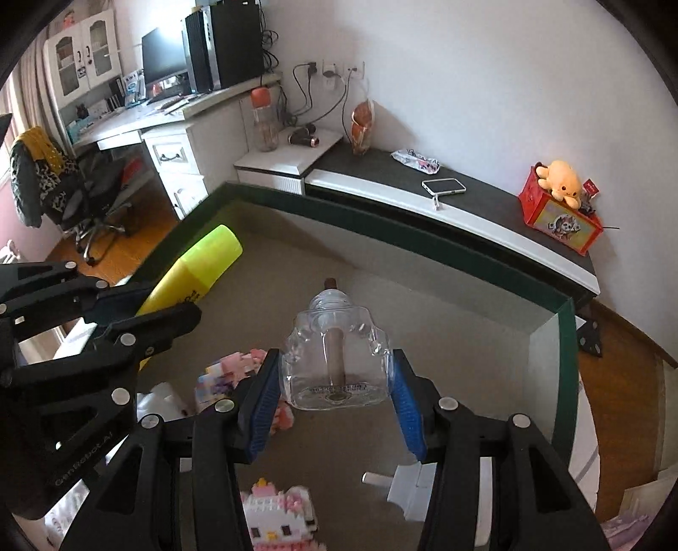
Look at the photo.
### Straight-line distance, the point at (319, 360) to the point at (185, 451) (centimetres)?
I'd say 6.6 centimetres.

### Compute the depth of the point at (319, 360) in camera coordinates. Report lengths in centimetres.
The depth is 10.9 centimetres.

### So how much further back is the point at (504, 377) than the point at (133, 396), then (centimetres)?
Close to 8.4 centimetres.

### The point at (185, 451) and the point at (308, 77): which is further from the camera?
Probably the point at (308, 77).

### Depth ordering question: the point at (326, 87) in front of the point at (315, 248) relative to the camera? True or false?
false

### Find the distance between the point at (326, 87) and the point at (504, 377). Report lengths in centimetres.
I'd say 111.5 centimetres.

